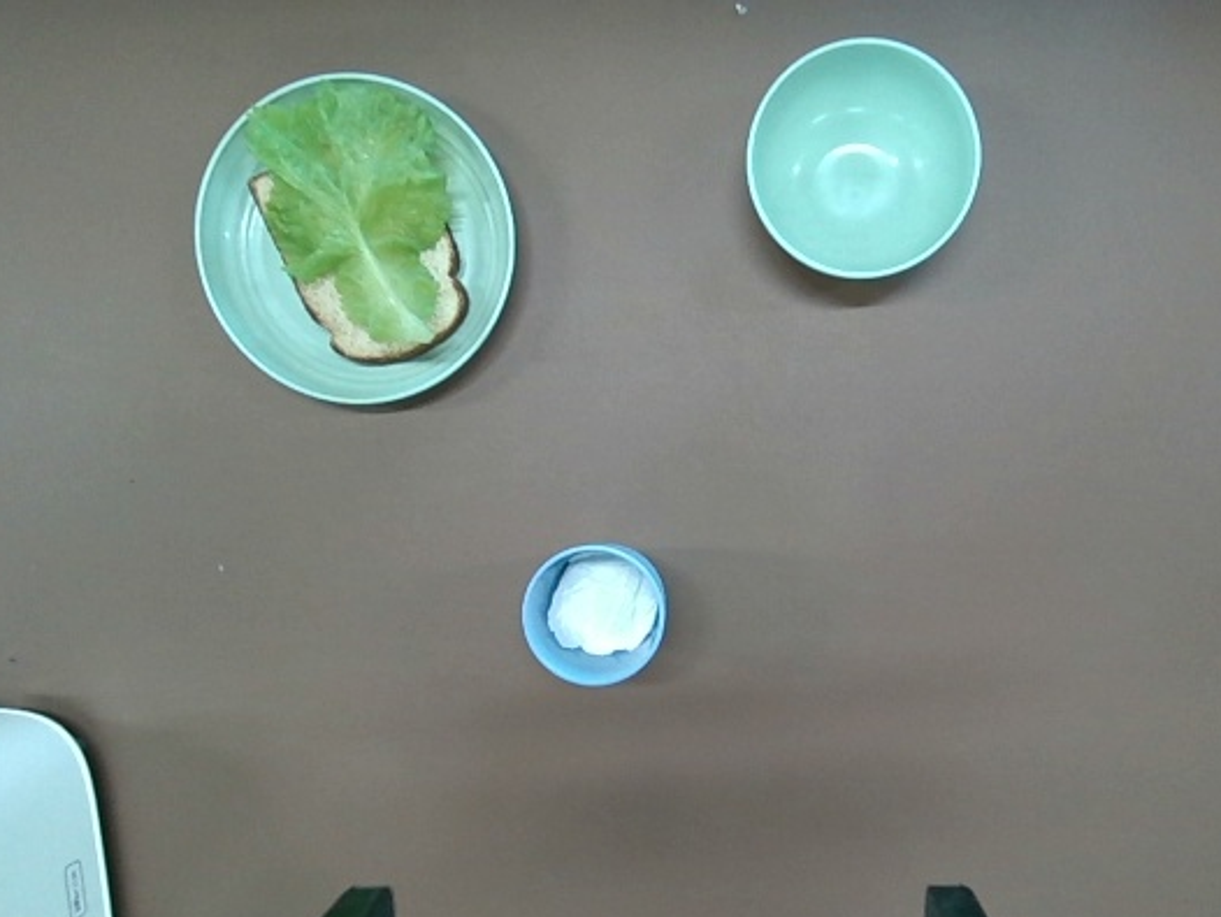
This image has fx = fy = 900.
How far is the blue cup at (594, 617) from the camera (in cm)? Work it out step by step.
Actual size ≈ 9.2 cm
Edges: (594, 544), (594, 686)
Apparent size = 686 − 544 = 142 px
Distance from the camera = focal length × actual size / apparent size = 900 × 9.2 / 142 = 58.3 cm
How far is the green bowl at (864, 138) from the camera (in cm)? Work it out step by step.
Actual size ≈ 13.6 cm
Edges: (748, 157), (980, 157)
Apparent size = 980 − 748 = 232 px
Distance from the camera = focal length × actual size / apparent size = 900 × 13.6 / 232 = 52.8 cm
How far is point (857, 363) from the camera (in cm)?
58.3
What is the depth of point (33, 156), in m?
0.577
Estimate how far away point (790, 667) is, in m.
0.605
